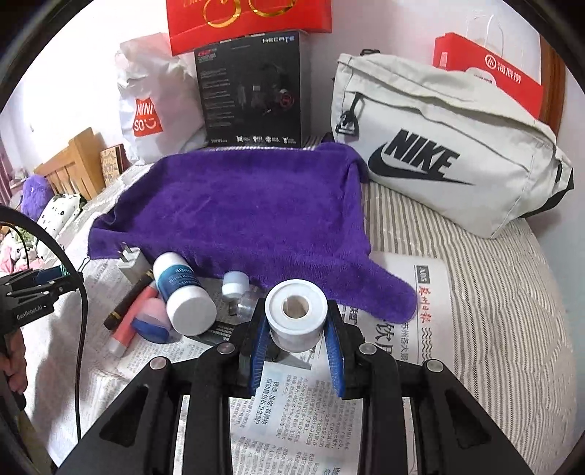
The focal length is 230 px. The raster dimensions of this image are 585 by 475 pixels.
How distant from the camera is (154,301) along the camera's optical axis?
0.16 meters

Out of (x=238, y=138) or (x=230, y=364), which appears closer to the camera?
(x=230, y=364)

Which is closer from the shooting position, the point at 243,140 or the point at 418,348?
the point at 418,348

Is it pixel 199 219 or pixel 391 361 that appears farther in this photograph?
pixel 199 219

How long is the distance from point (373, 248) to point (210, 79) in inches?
16.57

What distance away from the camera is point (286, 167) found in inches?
12.47

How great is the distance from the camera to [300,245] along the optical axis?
0.729ft

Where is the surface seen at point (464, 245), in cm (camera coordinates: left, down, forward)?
(-20.7, -0.4, 22.2)

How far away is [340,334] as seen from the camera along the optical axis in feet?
0.28

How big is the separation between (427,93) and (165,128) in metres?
0.46

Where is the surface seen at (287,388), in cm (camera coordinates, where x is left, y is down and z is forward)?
(0.7, 9.7, 13.4)

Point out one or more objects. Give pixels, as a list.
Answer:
- white cylindrical tape roll [295, 314]

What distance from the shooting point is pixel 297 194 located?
28.4cm

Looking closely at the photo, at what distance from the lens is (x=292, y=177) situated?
311 mm

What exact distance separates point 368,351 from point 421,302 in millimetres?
125

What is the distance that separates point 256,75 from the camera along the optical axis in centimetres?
30.7

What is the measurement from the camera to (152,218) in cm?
26.6

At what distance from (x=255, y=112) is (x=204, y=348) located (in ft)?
1.30
